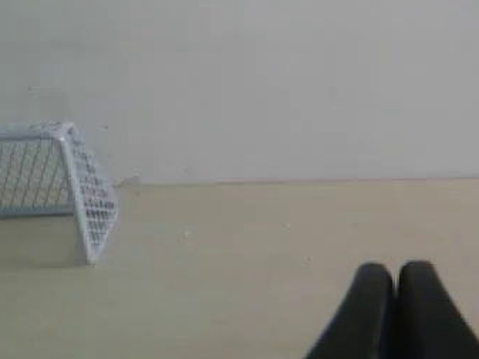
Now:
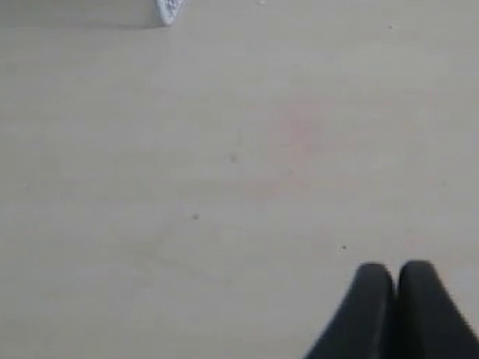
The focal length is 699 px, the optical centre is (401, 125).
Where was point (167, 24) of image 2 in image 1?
[92, 263]
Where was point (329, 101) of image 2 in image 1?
[248, 344]
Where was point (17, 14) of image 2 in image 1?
out of view
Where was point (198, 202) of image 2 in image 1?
out of view
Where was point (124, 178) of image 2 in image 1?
out of view
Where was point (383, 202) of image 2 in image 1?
out of view
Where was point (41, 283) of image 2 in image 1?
out of view
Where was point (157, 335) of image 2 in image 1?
out of view
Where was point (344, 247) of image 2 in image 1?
out of view
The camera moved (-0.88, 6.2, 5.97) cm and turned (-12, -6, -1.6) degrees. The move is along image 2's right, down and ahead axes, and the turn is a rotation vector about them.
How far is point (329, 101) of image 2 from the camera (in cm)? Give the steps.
Match in image 1: (248, 344)
Lens distortion: small
Corrected for the turn = (248, 344) rotated by (12, 6, 1.6) degrees = (324, 186)
Shift in y = 186 - 101 = 85 px
Pixels from centre = 186 - 125 = 61 px
Depth = (focal length · move down - pixels from centre · move ahead) / shift = (699 · 6.2 - 61 · 5.97) / 85 = (4333.8 - 364.17) / 85 = 3969.63 / 85 = 46.7 cm
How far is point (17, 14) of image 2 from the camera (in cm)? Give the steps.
Match in image 1: out of view, so can't triangulate
Estimated depth ≈ 60.1 cm
